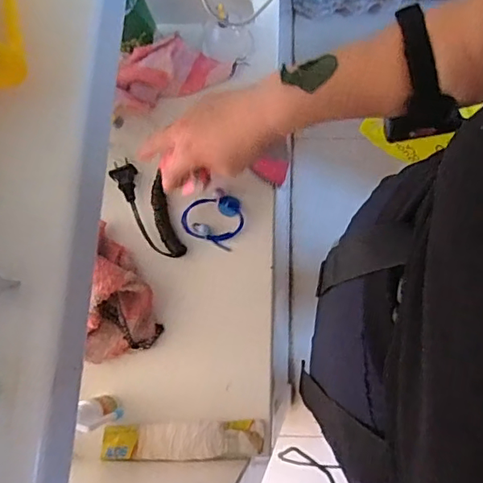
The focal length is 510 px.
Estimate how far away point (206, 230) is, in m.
0.534
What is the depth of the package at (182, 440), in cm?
48.5
